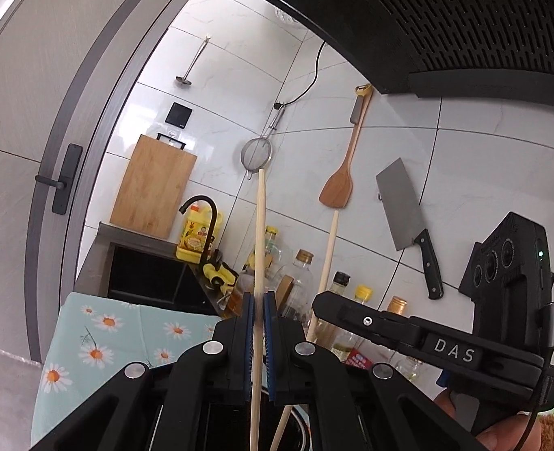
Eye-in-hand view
Out of point (x=227, y=392) and point (x=128, y=172), the one further from the camera is point (x=128, y=172).
Point (x=128, y=172) lies at a distance from point (x=105, y=78) of about 16.5 in.
From the viewpoint of this photo, point (x=269, y=143) is 37.2 in away.
The depth of point (x=216, y=240) is 42.3 in.
The depth at point (x=57, y=245) is 28.9 in.
Seen from the camera, point (x=295, y=190) lies at a depth of 30.6 in.
